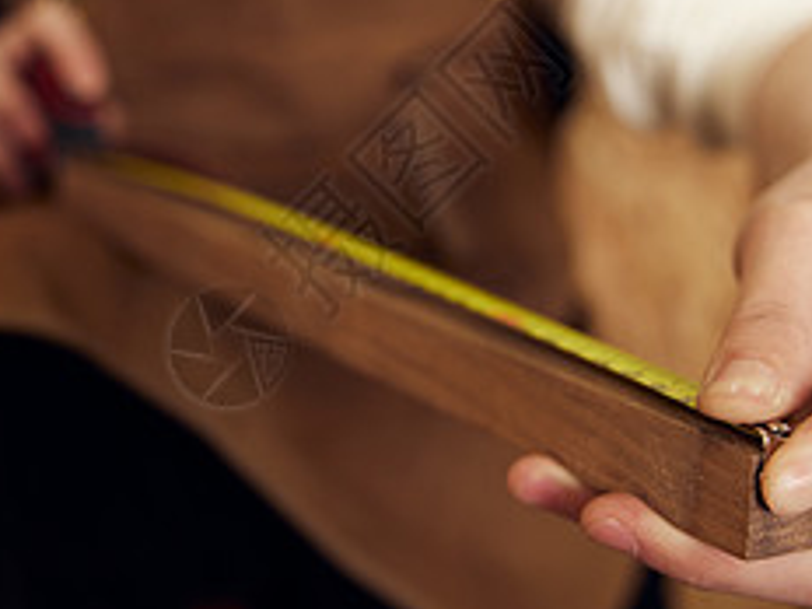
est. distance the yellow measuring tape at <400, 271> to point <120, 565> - 368 millimetres
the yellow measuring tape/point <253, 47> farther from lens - Point <253, 47>
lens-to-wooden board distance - 769 millimetres
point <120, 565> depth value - 1112 millimetres
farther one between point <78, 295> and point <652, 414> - Point <78, 295>
